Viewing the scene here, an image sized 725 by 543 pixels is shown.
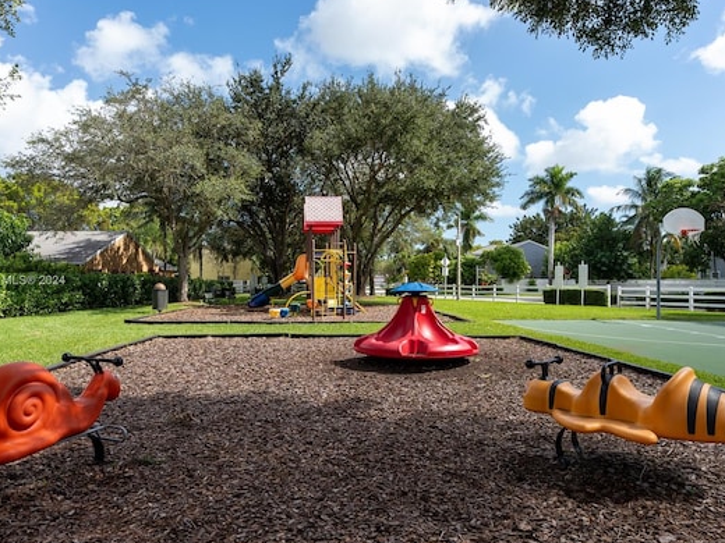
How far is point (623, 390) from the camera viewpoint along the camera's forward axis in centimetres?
365

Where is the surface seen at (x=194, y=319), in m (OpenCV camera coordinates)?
(-5.16, 1.47, 14.54)

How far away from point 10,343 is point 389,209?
22634mm

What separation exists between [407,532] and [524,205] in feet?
204

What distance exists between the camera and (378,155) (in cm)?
2458

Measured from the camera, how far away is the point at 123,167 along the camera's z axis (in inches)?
786

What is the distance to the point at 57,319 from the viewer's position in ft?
52.6

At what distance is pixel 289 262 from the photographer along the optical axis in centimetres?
3755

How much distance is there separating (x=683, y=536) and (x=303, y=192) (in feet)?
90.4

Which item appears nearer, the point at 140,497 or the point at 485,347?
the point at 140,497

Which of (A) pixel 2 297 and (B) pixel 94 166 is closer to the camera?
(A) pixel 2 297

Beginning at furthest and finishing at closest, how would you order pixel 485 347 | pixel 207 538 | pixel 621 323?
pixel 621 323 → pixel 485 347 → pixel 207 538

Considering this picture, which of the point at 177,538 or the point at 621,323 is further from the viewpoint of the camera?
the point at 621,323

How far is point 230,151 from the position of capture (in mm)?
23054

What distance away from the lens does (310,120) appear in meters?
27.0

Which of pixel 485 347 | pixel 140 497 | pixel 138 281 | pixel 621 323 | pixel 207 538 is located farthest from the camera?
pixel 138 281

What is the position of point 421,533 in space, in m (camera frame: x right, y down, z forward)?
(0.33, 1.47, 2.71)

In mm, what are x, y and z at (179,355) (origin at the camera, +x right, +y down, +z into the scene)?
(-3277, 1504, 8433)

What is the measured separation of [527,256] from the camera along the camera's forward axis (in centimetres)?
6680

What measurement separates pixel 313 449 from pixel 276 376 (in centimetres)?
292

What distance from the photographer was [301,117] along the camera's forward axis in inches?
1064

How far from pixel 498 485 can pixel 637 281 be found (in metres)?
42.0

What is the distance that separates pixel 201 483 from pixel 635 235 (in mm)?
56929
